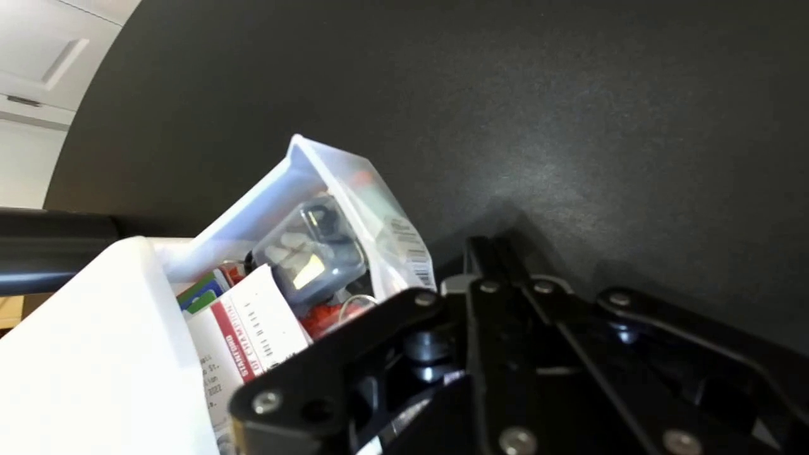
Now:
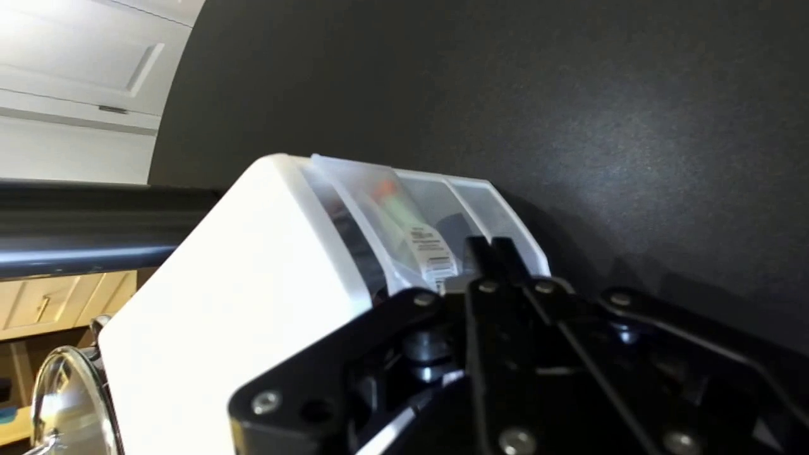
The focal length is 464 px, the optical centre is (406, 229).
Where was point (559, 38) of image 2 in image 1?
[428, 130]
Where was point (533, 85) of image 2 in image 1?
[407, 166]
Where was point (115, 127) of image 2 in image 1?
[26, 119]
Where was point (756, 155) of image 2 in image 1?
[561, 250]
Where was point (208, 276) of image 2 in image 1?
[74, 335]
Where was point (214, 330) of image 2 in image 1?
[76, 384]
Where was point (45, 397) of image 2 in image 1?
out of view
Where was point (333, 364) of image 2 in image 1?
on the gripper
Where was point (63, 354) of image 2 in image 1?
out of view
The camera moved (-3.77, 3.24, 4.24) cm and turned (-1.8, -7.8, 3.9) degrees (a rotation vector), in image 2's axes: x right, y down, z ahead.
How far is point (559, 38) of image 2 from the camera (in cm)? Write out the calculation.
In image 1: (428, 130)
Lens distortion: small
Corrected for the turn = (428, 130) rotated by (1.8, 7.8, -3.9) degrees = (485, 110)
Shift in x = 485 - 559 = -74 px
Pixels from centre = 485 - 406 = 79 px
Depth = (focal length * move right - pixels from centre * move ahead) / shift = (464 * (-3.77) - 79 * 4.24) / (-74) = (-1749.28 - 334.96) / (-74) = -2084.24 / (-74) = 28.2 cm
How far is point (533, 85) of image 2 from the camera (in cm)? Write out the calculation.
In image 1: (407, 166)
Lens distortion: small
Corrected for the turn = (407, 166) rotated by (1.8, 7.8, -3.9) degrees = (466, 148)
Shift in x = 466 - 533 = -67 px
Pixels from centre = 466 - 406 = 60 px
Depth = (focal length * move right - pixels from centre * move ahead) / shift = (464 * (-3.77) - 60 * 4.24) / (-67) = (-1749.28 - 254.4) / (-67) = -2003.68 / (-67) = 29.9 cm
